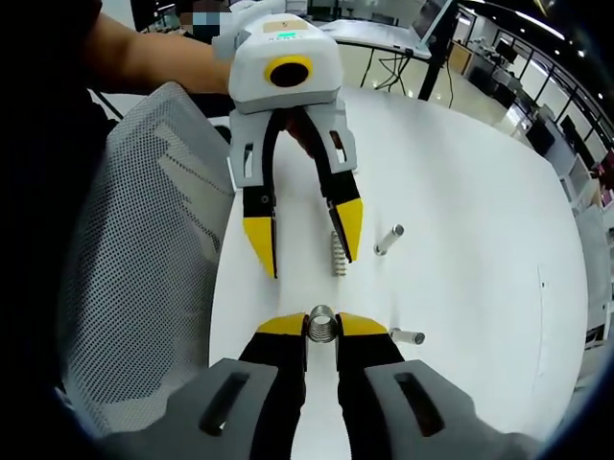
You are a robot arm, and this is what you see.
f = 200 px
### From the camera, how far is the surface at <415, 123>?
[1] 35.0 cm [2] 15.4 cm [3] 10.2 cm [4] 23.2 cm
1

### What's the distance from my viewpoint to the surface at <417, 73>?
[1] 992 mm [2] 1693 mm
2

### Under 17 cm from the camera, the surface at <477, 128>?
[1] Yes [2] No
2

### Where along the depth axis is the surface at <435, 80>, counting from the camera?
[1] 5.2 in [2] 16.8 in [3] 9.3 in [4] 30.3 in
2

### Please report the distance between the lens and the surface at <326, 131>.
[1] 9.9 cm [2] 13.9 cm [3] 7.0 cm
2

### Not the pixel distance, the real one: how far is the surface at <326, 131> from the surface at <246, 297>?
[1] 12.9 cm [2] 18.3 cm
2

